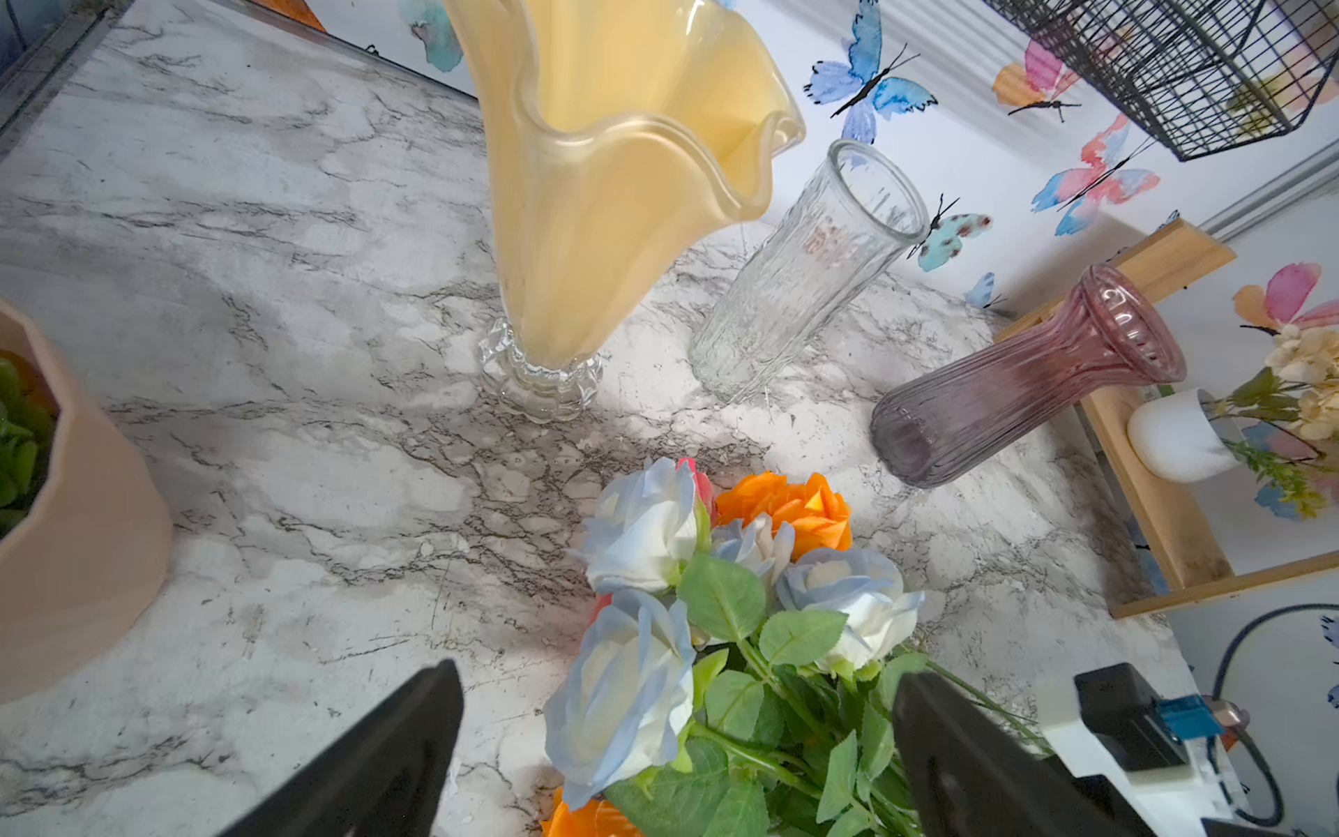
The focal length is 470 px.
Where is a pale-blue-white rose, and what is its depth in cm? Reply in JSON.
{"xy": [621, 707], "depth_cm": 17.7}
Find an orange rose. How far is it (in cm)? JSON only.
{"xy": [806, 507], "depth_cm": 29.6}
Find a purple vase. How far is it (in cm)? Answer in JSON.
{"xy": [950, 416], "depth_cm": 40.9}
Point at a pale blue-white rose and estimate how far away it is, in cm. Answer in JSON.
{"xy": [853, 582], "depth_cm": 21.8}
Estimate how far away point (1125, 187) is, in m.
0.58
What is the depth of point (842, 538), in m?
0.30
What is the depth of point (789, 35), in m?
0.43
